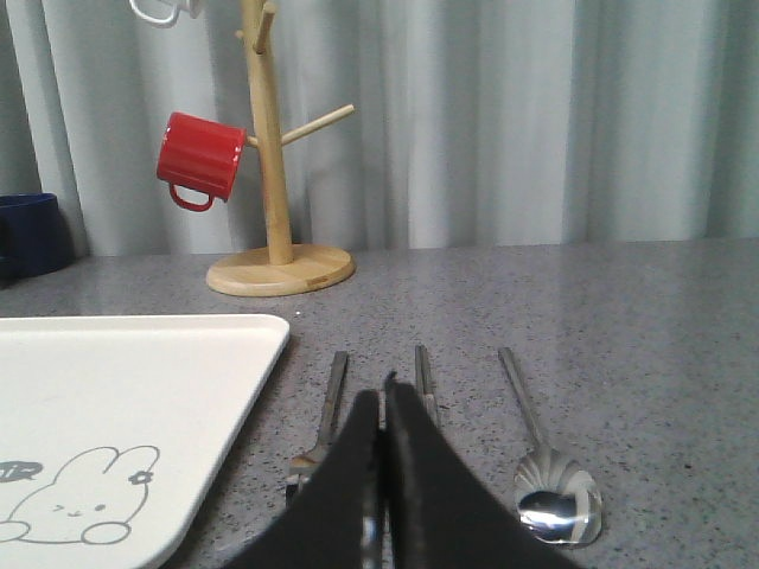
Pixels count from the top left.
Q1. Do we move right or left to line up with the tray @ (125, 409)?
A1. left

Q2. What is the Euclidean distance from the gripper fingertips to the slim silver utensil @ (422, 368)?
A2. about 278 millimeters

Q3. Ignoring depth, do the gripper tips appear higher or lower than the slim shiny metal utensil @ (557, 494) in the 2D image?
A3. higher

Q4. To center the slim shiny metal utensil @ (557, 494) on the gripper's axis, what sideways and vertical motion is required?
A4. right by 75 millimeters; down by 110 millimeters

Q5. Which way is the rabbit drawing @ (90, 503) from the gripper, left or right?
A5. left

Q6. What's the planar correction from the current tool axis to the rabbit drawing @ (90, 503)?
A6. left by 136 millimeters; down by 126 millimeters

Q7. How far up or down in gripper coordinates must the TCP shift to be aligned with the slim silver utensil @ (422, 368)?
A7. down by 127 millimeters

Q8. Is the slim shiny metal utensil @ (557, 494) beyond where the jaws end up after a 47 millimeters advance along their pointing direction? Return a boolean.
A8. true

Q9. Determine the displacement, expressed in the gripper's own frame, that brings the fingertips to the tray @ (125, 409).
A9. left by 156 millimeters; down by 132 millimeters; forward by 204 millimeters

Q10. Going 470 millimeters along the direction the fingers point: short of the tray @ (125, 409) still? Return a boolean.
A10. false

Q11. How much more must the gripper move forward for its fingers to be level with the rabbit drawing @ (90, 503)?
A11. about 119 millimeters

